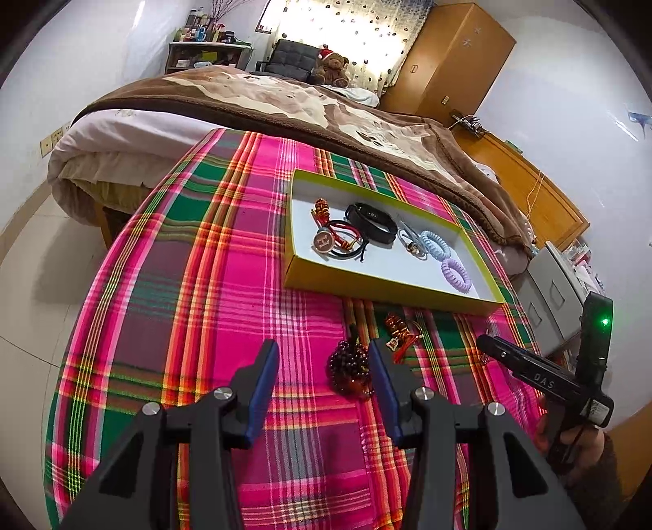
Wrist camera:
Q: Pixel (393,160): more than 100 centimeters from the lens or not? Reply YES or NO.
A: NO.
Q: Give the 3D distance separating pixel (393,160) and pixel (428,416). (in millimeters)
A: 645
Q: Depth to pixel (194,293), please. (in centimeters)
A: 16
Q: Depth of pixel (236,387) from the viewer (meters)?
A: 0.08
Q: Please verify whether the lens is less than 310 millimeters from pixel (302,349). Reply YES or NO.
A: YES.
